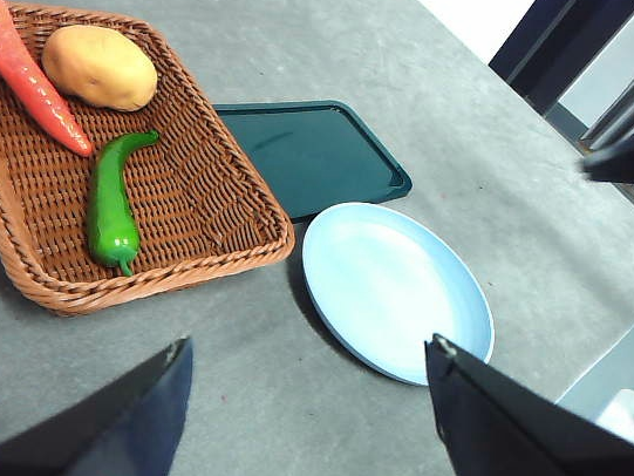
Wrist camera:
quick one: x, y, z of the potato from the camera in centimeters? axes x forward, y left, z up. 43.1, 17.0, 14.4
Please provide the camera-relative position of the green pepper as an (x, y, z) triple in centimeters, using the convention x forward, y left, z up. 37.1, 13.9, 2.9
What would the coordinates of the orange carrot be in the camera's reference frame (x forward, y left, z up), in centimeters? 39.4, 21.3, 13.4
